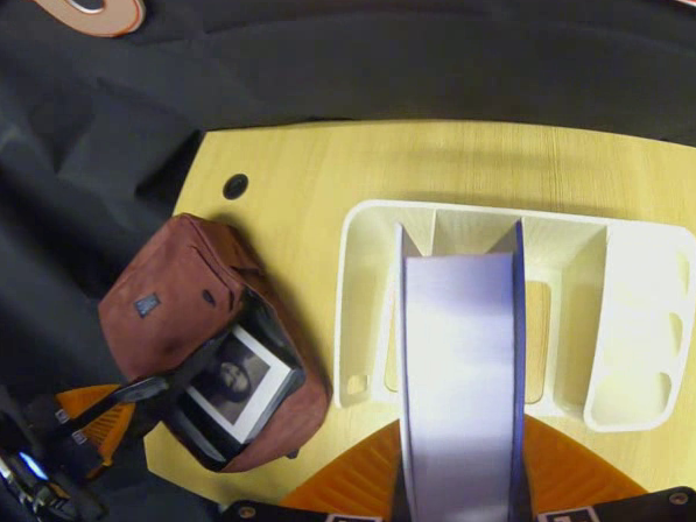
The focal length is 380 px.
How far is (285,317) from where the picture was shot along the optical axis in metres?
0.525

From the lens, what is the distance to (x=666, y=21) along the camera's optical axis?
0.535ft

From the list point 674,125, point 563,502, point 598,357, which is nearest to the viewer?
point 563,502

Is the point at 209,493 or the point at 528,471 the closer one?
the point at 528,471

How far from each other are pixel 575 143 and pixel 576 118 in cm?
7.5

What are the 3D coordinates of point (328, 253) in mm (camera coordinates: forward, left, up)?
(567, 31, 13)

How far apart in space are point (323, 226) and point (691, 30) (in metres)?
0.556

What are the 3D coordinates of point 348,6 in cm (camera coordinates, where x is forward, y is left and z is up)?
(27.8, 2.0, 26.9)

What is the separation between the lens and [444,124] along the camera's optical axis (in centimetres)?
57.0

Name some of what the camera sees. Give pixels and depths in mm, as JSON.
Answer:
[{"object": "open schoolbag", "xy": [183, 301], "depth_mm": 507}, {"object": "bookshelf", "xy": [632, 324], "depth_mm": 265}]

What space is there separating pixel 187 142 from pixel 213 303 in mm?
427

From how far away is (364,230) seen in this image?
396mm

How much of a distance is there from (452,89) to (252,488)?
2.484 feet

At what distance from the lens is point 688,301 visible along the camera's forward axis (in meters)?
0.238

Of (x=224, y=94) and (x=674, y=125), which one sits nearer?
(x=674, y=125)

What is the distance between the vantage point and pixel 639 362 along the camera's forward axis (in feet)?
0.847

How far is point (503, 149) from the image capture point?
1.735ft

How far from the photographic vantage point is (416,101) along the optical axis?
1.597ft
